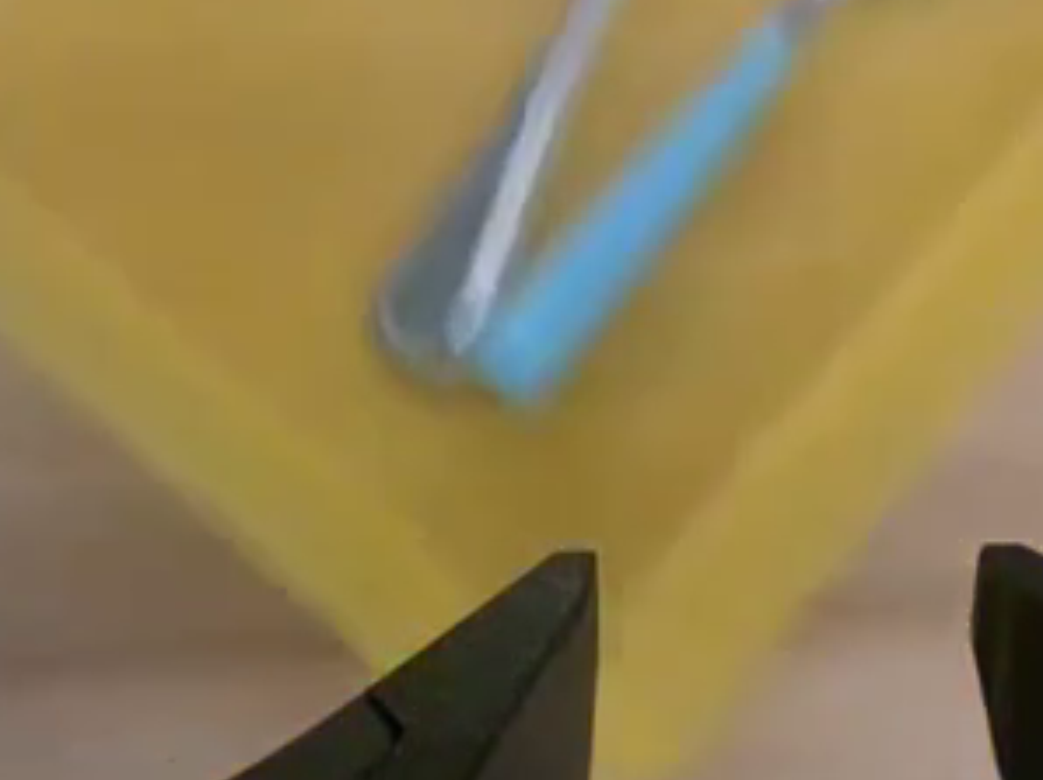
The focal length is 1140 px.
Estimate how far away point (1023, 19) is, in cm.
23.1
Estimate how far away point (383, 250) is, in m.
0.213
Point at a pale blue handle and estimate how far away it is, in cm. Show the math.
Location: (596, 260)
Edge pixels: (497, 389), (785, 11)
Apparent size = sqrt((785 - 497)**2 + (389 - 11)**2) = 475 px
Physical size ~ 9.4 cm
Distance from the camera = focal length * physical size / apparent size = 1140 * 9.4 / 475 = 22.6 cm
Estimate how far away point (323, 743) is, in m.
0.067
